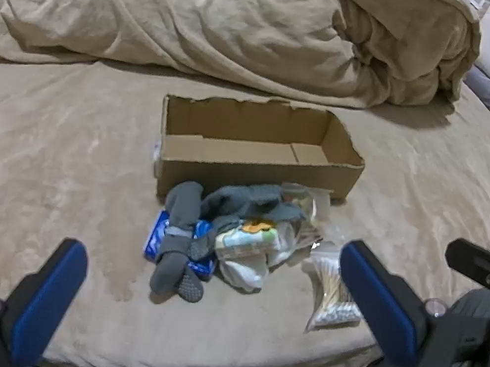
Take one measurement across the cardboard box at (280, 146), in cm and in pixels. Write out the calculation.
Actual span ≈ 26.5 cm
Endpoints: (160, 145), (354, 147)
Span in the image = √((354 - 160)² + (147 - 145)²) = 194 px
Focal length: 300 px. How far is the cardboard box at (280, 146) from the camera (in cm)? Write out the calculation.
Depth = focal length · actual span / span in the image = 300 · 26.5 / 194 = 41.0 cm
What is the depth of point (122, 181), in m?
0.362
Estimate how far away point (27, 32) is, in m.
0.521
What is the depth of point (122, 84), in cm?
52.5
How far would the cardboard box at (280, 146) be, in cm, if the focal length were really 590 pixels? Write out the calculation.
Depth = focal length · actual span / span in the image = 590 · 26.5 / 194 = 80.6 cm
